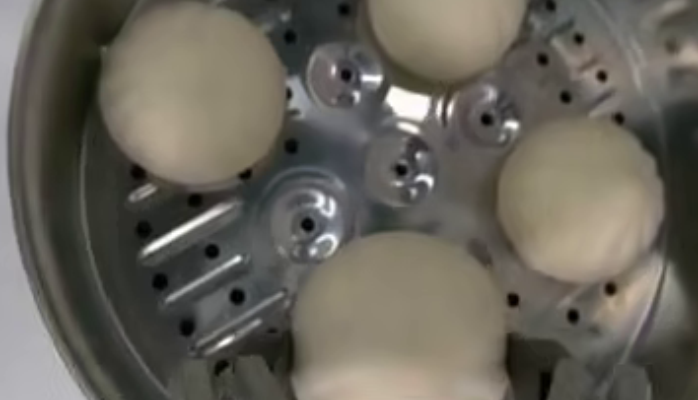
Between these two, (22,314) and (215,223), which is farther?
(22,314)

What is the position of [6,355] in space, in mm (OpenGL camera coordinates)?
(-208, -95, -399)

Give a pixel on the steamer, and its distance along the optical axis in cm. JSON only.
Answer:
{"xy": [48, 127], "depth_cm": 23.3}

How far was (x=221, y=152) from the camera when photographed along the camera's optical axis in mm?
265

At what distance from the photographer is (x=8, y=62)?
16.93 inches

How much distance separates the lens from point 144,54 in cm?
25.6

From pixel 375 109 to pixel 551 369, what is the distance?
15.3 centimetres

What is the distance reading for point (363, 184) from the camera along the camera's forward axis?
295mm

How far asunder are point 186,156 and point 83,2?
0.07m

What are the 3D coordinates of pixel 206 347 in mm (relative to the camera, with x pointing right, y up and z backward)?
(-61, -64, -281)

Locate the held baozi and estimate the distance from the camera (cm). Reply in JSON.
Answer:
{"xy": [401, 312], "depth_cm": 22.0}

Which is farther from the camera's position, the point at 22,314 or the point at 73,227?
the point at 22,314

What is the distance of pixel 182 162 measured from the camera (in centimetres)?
26.3

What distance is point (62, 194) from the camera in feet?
0.80

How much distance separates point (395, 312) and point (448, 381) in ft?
0.09

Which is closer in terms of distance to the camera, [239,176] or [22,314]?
[239,176]

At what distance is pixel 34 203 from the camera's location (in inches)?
8.69

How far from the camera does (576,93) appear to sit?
0.31 metres

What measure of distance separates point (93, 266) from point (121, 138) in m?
0.05
